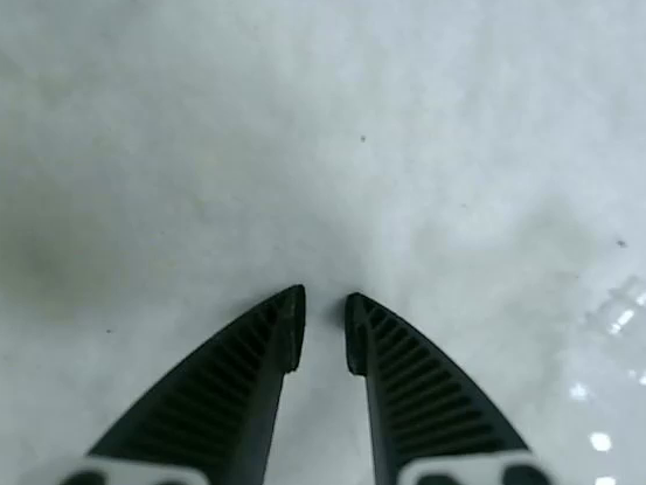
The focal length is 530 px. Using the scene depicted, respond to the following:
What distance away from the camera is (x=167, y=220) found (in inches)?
4.93

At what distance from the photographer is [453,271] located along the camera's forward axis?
0.421ft

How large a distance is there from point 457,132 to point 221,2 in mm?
57

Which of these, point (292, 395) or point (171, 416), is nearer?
point (171, 416)

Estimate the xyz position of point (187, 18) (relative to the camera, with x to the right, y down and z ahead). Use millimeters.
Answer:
(-28, -46, 110)

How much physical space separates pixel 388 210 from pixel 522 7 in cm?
5.0

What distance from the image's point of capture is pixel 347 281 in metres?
0.130

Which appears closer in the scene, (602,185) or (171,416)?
(171,416)

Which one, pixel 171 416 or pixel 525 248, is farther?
pixel 525 248

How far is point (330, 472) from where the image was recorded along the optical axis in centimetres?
15.0

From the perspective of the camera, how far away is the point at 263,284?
0.426 feet

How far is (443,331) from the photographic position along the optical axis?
0.134m

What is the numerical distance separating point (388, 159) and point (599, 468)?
0.108 m

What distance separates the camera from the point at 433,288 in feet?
0.426

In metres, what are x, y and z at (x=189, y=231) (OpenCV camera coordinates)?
(-0.032, -0.002, 0.126)

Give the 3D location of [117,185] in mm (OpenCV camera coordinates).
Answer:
(-47, -13, 122)

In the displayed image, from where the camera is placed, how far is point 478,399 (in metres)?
0.093

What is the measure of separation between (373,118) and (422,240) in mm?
31

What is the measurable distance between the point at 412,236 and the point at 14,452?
0.407 ft

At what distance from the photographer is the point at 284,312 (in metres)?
0.116

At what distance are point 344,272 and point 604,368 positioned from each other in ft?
0.240
